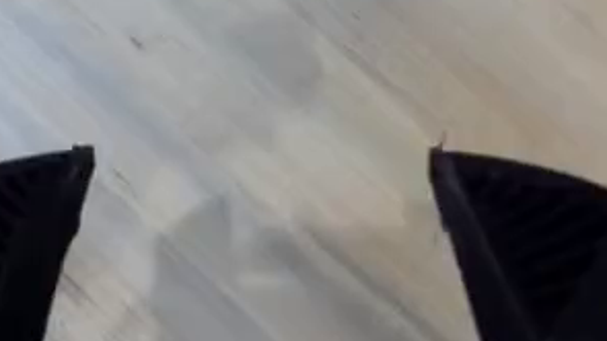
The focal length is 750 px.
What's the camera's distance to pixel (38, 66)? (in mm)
424
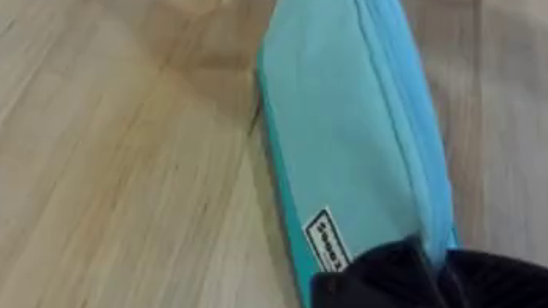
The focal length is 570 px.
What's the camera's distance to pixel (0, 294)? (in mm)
269
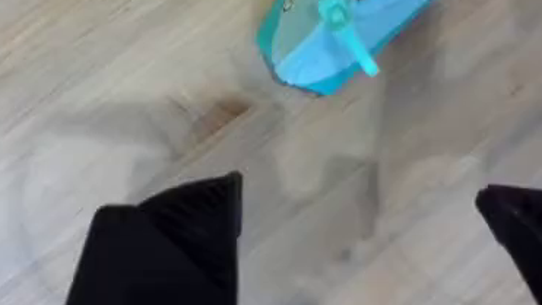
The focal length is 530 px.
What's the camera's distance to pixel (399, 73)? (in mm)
443
